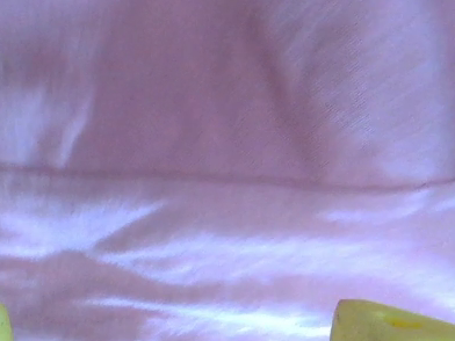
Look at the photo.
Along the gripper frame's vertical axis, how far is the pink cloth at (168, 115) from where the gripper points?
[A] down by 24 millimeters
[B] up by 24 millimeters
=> B
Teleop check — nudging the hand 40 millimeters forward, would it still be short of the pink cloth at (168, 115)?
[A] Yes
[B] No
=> A
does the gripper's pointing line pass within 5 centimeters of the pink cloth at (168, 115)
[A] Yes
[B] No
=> A
